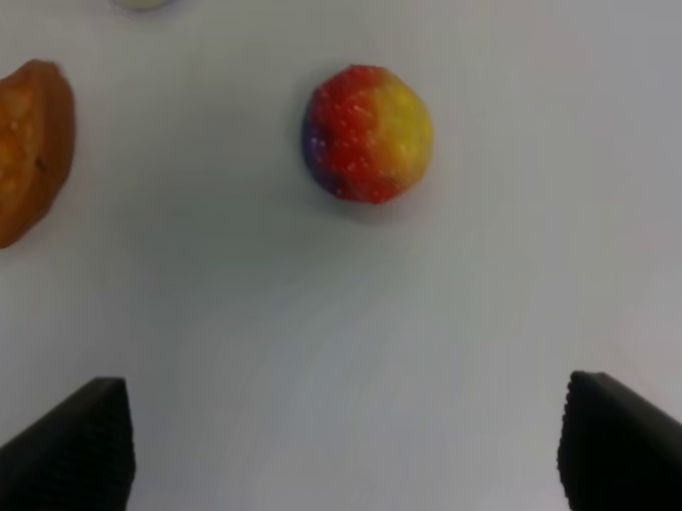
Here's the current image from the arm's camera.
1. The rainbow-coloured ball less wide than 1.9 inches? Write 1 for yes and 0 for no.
0
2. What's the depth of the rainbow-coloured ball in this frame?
12.0 inches
